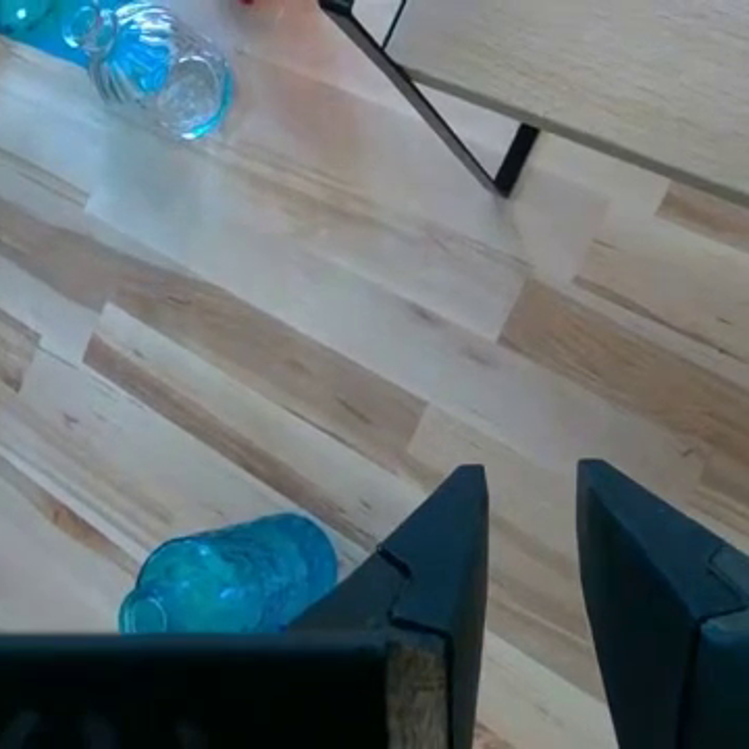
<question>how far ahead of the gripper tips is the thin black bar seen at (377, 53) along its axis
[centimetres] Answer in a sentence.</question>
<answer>Moving straight along its axis, the tool tip reaches the level of the thin black bar seen at (377, 53) after 12.7 cm.</answer>
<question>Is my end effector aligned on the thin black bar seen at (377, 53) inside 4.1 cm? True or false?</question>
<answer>false</answer>
